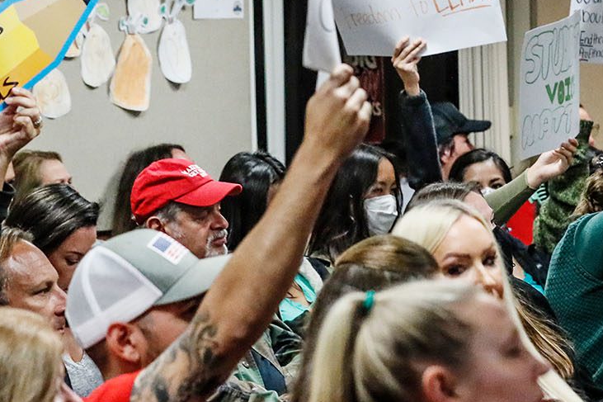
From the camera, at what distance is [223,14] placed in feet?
52.7

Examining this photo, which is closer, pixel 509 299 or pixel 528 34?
pixel 509 299

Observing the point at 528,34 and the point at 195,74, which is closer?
the point at 528,34

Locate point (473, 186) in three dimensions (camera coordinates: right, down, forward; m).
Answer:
(0.48, -0.04, 9.71)

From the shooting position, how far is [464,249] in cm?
674

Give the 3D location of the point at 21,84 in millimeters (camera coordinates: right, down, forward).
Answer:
(-586, -243, 7268)

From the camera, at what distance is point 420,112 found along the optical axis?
10.7 meters

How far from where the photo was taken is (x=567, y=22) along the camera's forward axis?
460 inches

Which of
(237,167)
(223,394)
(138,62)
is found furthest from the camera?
(138,62)

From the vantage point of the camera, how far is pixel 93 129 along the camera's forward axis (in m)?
15.2

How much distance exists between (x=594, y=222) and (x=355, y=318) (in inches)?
131

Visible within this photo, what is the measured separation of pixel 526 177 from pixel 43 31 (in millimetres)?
3699

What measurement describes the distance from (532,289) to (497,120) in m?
10.7

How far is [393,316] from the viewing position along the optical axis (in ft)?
14.3

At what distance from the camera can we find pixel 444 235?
6.76 m

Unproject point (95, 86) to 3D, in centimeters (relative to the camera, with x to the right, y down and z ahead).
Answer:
(-90, -50, 1518)

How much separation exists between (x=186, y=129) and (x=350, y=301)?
11.4 meters

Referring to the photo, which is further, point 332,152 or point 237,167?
point 237,167

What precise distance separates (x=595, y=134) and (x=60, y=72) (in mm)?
4515

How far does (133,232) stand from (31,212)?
263 cm

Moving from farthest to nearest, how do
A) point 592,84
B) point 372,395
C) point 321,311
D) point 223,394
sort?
point 592,84
point 223,394
point 321,311
point 372,395

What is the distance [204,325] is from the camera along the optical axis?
4928mm

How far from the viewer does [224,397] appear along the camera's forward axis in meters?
7.03
